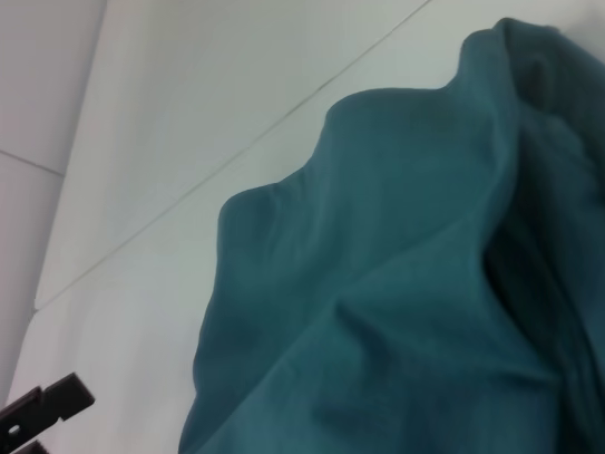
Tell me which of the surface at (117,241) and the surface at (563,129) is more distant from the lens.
surface at (117,241)
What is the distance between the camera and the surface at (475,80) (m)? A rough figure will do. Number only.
0.29
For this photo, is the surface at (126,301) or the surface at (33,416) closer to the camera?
surface at (33,416)
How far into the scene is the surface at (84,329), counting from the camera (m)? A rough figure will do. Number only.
0.68
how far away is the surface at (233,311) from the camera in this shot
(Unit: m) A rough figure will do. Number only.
0.39
